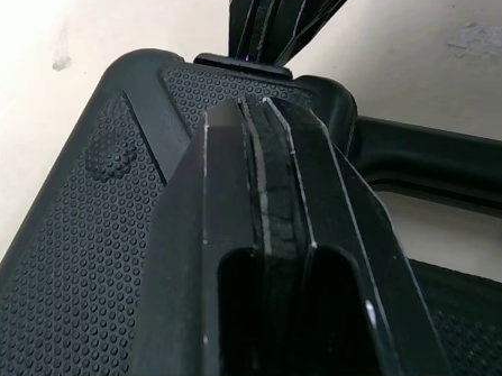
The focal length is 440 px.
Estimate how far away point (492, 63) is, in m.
0.144
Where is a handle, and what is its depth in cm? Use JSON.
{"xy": [466, 174], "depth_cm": 10.3}
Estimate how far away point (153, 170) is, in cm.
10.2
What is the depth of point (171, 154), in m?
0.102
